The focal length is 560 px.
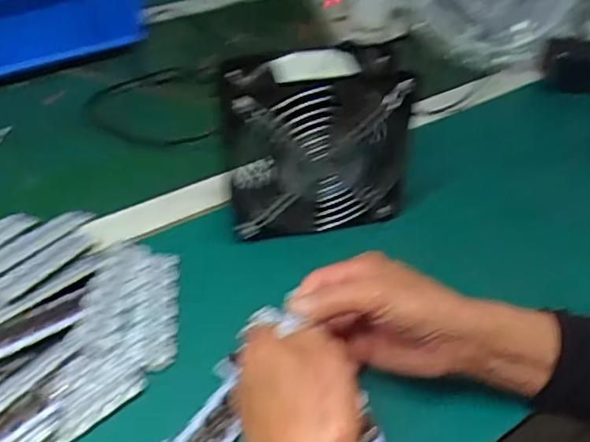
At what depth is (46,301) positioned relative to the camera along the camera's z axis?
40.6cm

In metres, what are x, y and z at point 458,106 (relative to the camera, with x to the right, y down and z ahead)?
(0.192, -0.134, 0.663)

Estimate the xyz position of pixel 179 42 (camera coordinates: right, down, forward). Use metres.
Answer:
(-0.152, -0.236, 0.746)

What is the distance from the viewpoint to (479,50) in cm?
71.0

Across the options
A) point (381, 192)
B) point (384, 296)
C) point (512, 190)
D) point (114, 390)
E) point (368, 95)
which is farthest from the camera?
point (512, 190)

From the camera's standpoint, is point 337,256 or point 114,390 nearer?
point 114,390

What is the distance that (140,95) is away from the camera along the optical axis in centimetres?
69.0

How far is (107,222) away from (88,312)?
114 millimetres

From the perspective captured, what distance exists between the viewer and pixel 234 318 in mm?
526

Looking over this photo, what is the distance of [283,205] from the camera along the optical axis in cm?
46.8

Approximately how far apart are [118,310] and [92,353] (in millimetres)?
39

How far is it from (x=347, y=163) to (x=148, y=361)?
0.697 feet

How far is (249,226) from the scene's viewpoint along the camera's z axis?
0.48 meters

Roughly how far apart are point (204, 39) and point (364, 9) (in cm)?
21.7

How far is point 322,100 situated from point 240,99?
0.06 meters

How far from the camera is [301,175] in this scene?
45.0 centimetres

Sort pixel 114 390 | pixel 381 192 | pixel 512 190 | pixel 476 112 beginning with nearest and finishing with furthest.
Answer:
pixel 114 390 < pixel 381 192 < pixel 512 190 < pixel 476 112

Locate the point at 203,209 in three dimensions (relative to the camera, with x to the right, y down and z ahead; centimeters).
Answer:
(-8.3, -1.0, 51.2)

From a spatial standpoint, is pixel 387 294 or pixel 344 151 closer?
pixel 387 294

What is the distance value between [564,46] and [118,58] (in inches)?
22.54

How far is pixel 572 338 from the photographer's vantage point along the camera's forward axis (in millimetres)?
370

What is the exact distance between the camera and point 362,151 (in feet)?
1.47

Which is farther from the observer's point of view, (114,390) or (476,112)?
(476,112)
